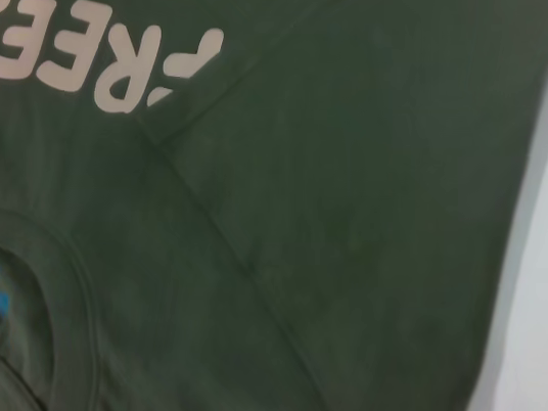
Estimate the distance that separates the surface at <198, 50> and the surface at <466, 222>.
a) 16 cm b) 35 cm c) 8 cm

a

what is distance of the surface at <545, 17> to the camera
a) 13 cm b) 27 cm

b

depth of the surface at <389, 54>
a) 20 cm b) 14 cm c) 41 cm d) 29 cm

d

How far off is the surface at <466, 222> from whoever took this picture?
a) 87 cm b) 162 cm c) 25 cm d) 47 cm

c

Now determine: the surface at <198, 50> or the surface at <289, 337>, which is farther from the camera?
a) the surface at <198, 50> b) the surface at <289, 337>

a

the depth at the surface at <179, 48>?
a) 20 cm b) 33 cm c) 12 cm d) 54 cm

b

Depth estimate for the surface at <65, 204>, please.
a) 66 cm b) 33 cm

b

